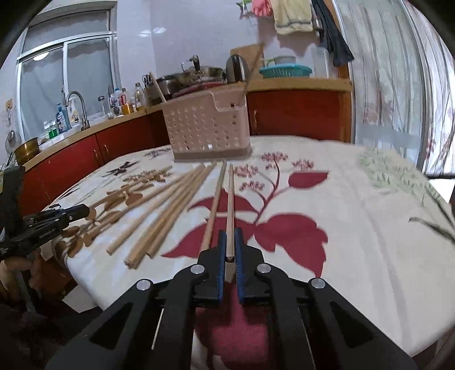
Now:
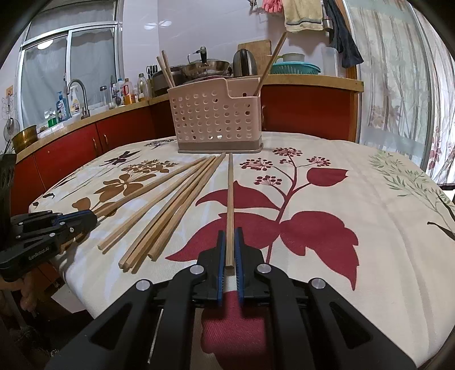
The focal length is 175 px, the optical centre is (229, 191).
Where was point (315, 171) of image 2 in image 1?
[297, 174]
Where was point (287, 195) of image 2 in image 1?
[267, 199]
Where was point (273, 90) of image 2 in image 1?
[264, 95]
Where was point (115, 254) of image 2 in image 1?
[119, 254]
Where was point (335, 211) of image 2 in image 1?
[310, 212]
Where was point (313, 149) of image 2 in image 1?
[299, 153]
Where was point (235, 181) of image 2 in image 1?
[222, 188]
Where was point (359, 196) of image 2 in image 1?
[338, 196]
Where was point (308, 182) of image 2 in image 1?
[288, 186]
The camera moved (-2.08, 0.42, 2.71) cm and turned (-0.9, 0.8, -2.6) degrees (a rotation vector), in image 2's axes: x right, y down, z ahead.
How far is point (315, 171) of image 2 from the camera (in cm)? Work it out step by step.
Match in image 1: (297, 174)
Lens distortion: too large to triangulate
Estimated depth ≈ 23.0 cm
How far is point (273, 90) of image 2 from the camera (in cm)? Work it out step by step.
Match in image 1: (264, 95)
Lens distortion: too large to triangulate
Estimated depth ≈ 54.3 cm
